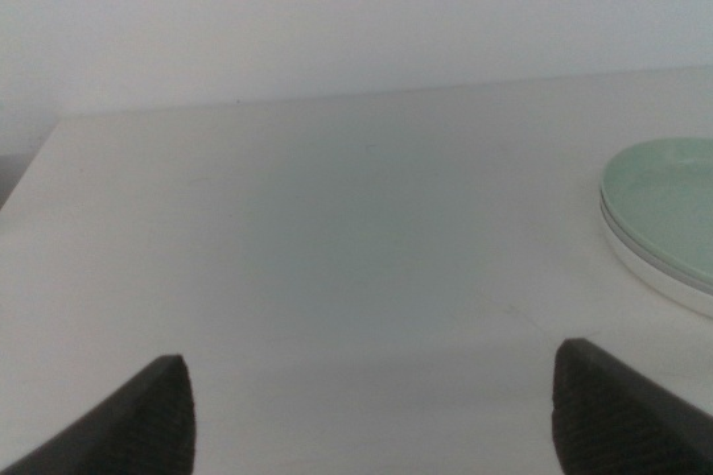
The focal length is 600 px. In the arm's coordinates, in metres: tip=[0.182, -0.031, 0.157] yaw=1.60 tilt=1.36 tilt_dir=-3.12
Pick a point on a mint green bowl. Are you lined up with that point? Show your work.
Mint green bowl: pixel (692, 189)
Going straight down, the gripper lands: below the picture
Offset right in the picture ≈ 0.252 m
Offset up in the picture ≈ 0.314 m
Picture right, in the arm's axes = (cos(yaw), sin(yaw)) = (cos(1.60), sin(1.60)) = (-0.029, 1.000)
Picture up, in the arm's axes = (-sin(yaw), cos(yaw)) = (-1.000, -0.029)
Move = offset right × picture right + offset up × picture up = 0.252 × (-0.029, 1.000) + 0.314 × (-1.000, -0.029) = (-0.321, 0.243) m
New position = tip + move = (0.182, -0.031) + (-0.321, 0.243) = (-0.139, 0.212) m
Distance to move = √((-0.321)² + 0.243²) = 0.403 m
Lined up (within 0.02 m)? 0.403 ≥ 0.02, so no
